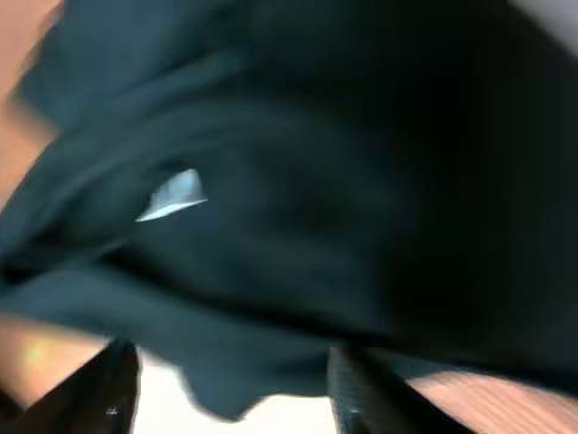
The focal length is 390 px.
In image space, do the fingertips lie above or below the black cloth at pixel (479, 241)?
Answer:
Below
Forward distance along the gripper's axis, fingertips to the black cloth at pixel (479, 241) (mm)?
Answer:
~55 millimeters
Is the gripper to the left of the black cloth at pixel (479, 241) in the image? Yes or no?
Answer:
Yes
